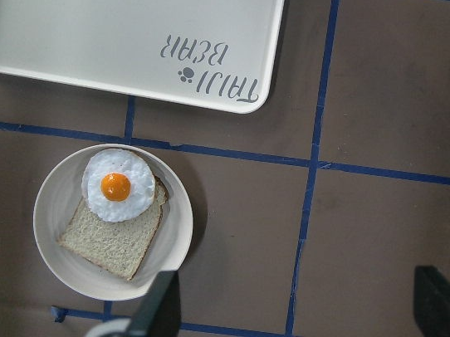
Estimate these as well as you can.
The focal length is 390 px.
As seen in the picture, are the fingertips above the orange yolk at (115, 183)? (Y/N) N
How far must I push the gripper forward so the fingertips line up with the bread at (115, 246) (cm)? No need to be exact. 32
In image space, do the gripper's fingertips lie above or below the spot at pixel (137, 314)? above
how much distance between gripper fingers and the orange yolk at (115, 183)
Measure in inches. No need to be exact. 14
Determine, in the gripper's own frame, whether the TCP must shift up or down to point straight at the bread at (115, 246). down
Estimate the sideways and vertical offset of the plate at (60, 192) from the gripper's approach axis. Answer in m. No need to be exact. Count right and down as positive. -0.27, 0.05
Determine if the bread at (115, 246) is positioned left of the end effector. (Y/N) Y
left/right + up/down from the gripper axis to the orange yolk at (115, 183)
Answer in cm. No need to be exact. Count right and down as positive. -19, 3
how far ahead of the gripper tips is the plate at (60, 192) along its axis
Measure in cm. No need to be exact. 33
